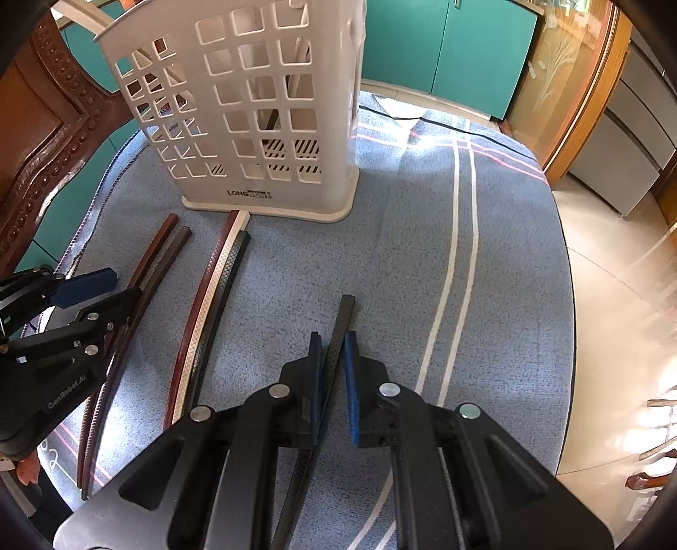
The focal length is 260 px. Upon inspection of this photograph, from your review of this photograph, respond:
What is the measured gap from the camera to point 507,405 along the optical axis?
4.02 inches

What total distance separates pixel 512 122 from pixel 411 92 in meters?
0.560

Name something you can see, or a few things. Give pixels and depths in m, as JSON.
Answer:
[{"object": "black chopstick", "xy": [341, 330], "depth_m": 0.124}, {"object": "blue cloth", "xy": [423, 262], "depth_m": 0.144}]

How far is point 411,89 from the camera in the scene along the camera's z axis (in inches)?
42.57

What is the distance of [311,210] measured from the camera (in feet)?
0.520

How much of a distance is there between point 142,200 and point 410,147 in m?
0.233

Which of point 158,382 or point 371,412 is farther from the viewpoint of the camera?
point 158,382

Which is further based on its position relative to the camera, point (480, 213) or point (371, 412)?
point (480, 213)

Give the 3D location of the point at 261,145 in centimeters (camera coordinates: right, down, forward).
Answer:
(-3.9, -6.9, 12.3)

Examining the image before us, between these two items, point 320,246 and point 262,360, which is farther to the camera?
point 320,246

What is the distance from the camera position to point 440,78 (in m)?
0.954

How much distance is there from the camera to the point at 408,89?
42.65 inches

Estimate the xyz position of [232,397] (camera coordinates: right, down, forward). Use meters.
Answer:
(-0.050, 0.060, 0.110)

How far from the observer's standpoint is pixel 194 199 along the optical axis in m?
0.164

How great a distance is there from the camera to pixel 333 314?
5.20 inches

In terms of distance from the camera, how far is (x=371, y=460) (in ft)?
0.316

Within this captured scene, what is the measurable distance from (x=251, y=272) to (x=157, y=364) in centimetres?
7.8

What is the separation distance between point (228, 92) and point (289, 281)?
0.107 m
